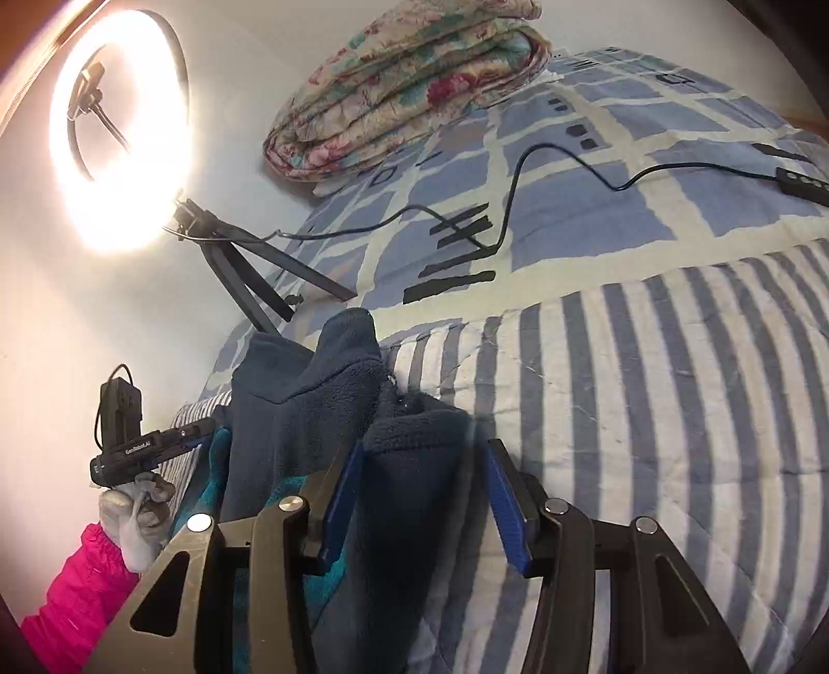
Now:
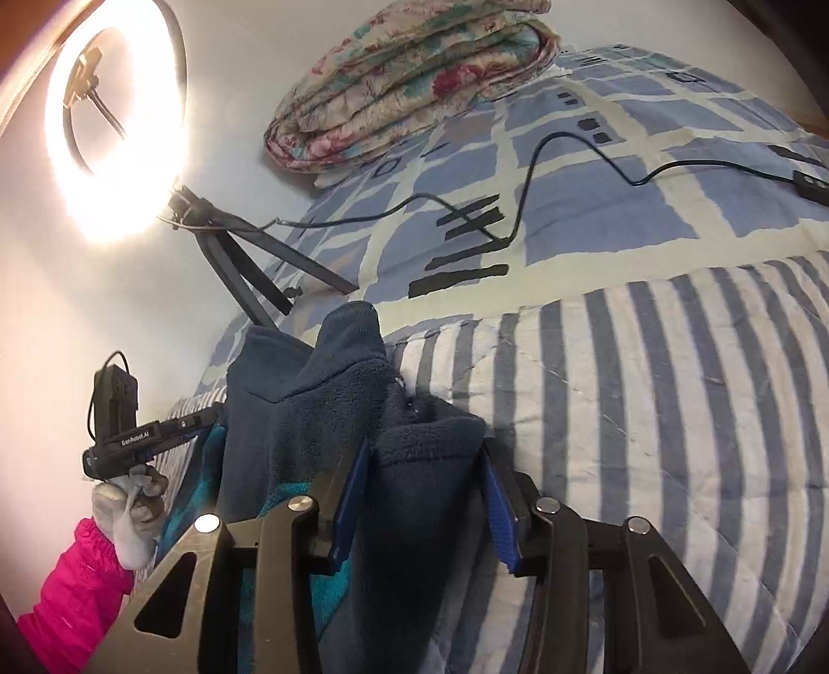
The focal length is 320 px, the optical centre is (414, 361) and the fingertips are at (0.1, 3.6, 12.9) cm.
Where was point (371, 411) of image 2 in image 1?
[366, 407]
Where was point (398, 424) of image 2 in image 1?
[387, 417]
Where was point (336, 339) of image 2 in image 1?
[335, 343]
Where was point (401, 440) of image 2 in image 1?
[388, 431]
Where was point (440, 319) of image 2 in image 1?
[431, 323]
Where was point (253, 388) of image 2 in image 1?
[257, 391]
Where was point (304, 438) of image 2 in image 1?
[306, 436]
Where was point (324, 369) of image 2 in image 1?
[324, 370]
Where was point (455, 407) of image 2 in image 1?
[441, 402]
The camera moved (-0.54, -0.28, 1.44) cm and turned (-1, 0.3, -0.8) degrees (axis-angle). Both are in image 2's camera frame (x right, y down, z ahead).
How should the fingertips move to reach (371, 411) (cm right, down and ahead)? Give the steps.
Match in image 1: (366, 407)
Lens distortion: small
With the camera's turn undone = (366, 407) rotated by (1, -0.3, 0.8) degrees = (364, 401)
Disparity in y = 401 - 411 = -10 px
Pixels from centre = 401 - 361 = 40 px
Depth = (focal length * move down - pixels from centre * move ahead) / disparity = (320 * (-0.28) - 40 * 1.44) / (-10) = (-89.6 - 57.6) / (-10) = -147.2 / (-10) = 14.7 cm
Right of the camera = (x - centre x) * depth / focal length = (371 - 414) * 14.7 / 320 = -2.0 cm
Down from the camera = (y - centre y) * depth / focal length = (411 - 361) * 14.7 / 320 = 2.3 cm
Offset = (right, down, depth) - fingertips = (-2.0, 2.3, 14.7) - (0.1, 3.6, 12.9) = (-2.1, -1.3, 1.8) cm
Would the fingertips close on that exact spot? no
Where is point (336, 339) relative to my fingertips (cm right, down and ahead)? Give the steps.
Match in image 1: (335, 343)
Lens distortion: small
With the camera's turn undone = (335, 343) rotated by (1, -0.3, 0.8) degrees = (333, 336)
Disparity in x = 333 - 336 = -3 px, too small to triangulate
Estimated depth: about 18.6 cm
Right of the camera = (x - centre x) * depth / focal length = (336 - 414) * 18.6 / 320 = -4.5 cm
Down from the camera = (y - centre y) * depth / focal length = (339 - 361) * 18.6 / 320 = -1.3 cm
Offset = (right, down, depth) - fingertips = (-4.5, -1.3, 18.6) - (0.1, 3.6, 12.9) = (-4.6, -4.9, 5.7) cm
Would the fingertips close on that exact spot? no
